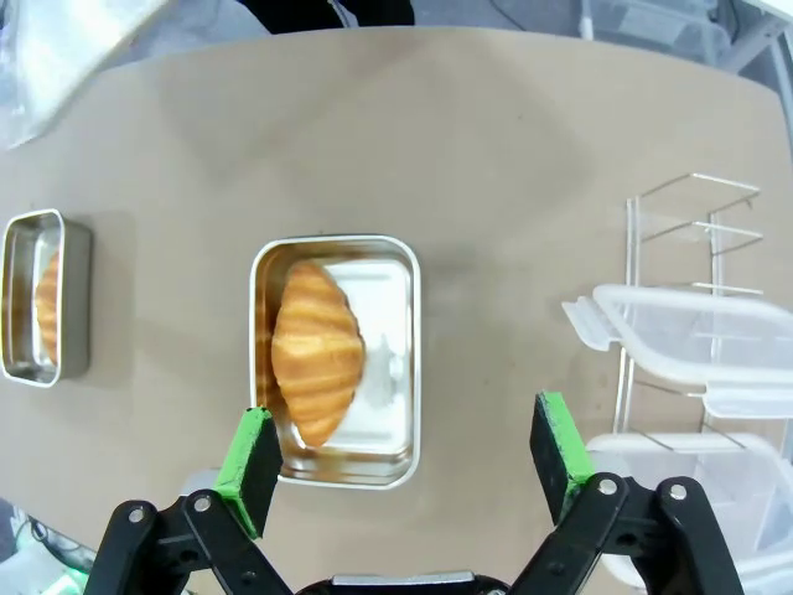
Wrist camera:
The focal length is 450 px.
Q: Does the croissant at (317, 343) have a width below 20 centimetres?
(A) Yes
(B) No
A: (A)
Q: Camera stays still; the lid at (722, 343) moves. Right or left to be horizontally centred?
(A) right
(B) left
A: (B)
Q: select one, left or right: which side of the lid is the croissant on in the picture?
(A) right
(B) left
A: (B)
